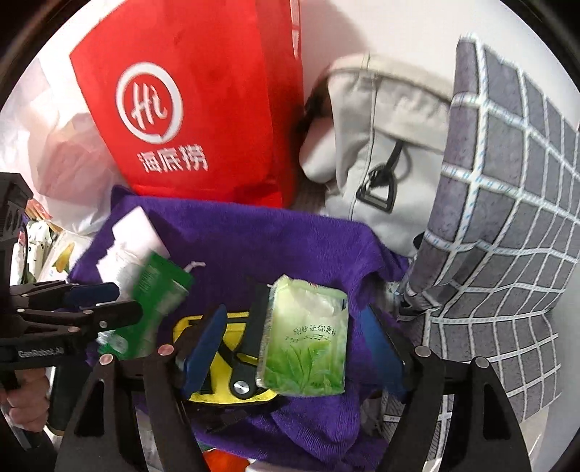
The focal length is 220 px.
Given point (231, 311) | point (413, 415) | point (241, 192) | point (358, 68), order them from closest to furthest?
point (413, 415), point (358, 68), point (231, 311), point (241, 192)

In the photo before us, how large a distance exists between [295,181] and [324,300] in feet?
0.491

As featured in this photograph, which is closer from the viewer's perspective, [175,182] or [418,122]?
[418,122]

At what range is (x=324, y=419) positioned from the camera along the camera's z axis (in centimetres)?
11.9

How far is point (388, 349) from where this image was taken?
7.6 cm

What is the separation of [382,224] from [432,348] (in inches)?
4.46

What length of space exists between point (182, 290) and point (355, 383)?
6.84 inches

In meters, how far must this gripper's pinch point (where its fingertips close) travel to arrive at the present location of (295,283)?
0.020

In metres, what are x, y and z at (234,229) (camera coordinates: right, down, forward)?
(-0.062, -0.018, 0.225)

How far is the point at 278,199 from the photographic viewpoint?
0.713 ft

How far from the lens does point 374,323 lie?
92 millimetres

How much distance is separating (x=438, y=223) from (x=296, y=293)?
3.90 inches

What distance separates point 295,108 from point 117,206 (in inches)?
10.61

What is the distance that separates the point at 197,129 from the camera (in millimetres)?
158

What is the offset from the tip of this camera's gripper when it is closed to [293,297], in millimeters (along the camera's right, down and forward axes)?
(-2, -5, 9)

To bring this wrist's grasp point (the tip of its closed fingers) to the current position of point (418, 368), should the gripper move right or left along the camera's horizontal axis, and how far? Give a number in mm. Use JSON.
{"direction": "right", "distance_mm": 43}

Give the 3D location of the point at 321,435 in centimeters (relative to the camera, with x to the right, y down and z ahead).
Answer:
(1.8, 12.6, 10.9)

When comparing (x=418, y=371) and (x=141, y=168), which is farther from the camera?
(x=141, y=168)

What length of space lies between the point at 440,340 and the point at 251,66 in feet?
0.838

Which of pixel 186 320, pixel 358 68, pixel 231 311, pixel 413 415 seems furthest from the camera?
pixel 231 311

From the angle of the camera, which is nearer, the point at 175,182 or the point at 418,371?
the point at 418,371

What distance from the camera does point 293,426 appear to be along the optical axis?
12.2 centimetres

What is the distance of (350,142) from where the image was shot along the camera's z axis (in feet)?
0.549

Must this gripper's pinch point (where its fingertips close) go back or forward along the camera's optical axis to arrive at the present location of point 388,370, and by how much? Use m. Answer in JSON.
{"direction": "back", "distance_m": 0.057}

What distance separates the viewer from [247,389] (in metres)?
0.136

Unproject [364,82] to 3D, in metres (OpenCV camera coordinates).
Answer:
(0.050, -0.118, 0.122)

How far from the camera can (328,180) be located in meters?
0.207
